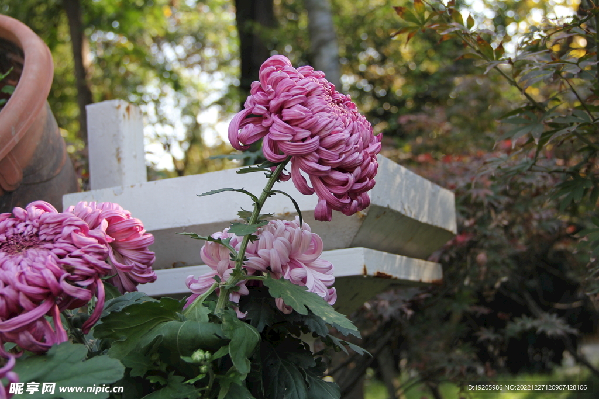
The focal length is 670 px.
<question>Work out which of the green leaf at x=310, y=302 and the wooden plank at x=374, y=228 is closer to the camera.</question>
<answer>The green leaf.</answer>
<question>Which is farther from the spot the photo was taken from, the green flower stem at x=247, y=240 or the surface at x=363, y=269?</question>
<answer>The surface at x=363, y=269.</answer>
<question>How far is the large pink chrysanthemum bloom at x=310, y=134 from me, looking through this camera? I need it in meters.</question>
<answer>Approximately 0.536 meters.</answer>
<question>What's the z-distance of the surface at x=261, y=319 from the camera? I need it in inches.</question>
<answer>Approximately 22.7 inches.</answer>
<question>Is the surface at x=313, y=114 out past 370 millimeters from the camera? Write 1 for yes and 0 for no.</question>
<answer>1</answer>
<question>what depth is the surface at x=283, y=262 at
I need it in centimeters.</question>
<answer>Approximately 58.5 centimeters.</answer>
